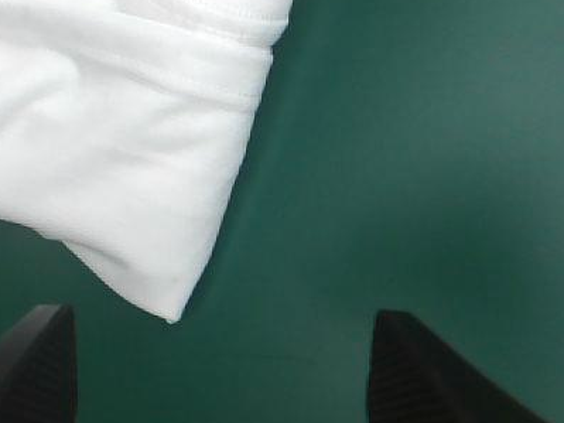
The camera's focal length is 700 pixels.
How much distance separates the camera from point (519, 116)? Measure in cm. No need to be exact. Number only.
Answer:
25
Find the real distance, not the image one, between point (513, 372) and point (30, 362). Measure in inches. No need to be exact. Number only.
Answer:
8
